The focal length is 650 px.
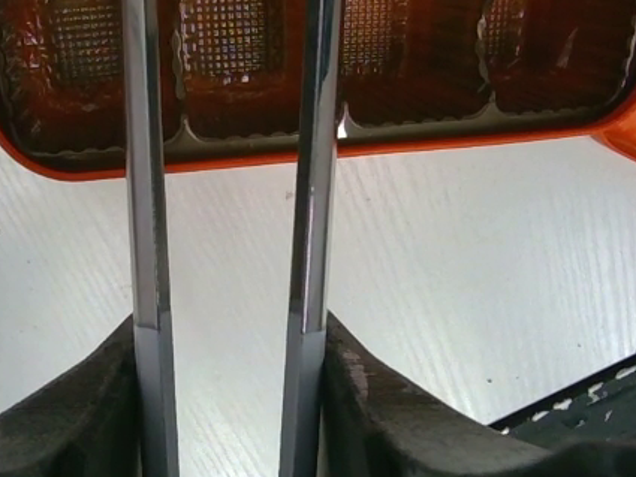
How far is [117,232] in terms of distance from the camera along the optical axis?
0.726 feet

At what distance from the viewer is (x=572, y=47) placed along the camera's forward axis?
208 millimetres

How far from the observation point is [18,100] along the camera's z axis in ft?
0.492

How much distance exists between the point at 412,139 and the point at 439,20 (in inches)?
1.70

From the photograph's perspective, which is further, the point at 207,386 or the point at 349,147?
the point at 207,386

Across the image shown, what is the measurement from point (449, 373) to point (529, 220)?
0.247ft

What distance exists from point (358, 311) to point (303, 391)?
158 mm

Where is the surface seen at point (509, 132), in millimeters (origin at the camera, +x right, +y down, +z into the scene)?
(53, -30, 189)

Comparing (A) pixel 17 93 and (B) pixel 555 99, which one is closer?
(A) pixel 17 93

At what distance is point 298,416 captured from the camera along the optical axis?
0.356ft

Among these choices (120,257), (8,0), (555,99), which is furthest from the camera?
(120,257)

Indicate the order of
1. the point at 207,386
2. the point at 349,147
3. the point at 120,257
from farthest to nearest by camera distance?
the point at 207,386
the point at 120,257
the point at 349,147

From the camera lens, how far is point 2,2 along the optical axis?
141mm

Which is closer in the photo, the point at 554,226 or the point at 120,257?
the point at 120,257

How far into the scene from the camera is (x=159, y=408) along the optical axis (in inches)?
4.14

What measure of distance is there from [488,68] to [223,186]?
94mm

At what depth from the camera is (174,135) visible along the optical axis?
16.3 cm

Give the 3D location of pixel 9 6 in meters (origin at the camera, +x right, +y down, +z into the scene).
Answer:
(-0.073, -0.055, 0.145)

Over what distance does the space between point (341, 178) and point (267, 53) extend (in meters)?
0.058

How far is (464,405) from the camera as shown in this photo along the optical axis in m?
0.305

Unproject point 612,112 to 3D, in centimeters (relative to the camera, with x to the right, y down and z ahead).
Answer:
(8.3, -3.6, 19.4)

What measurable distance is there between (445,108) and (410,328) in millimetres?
115

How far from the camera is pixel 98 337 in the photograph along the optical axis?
0.235 metres
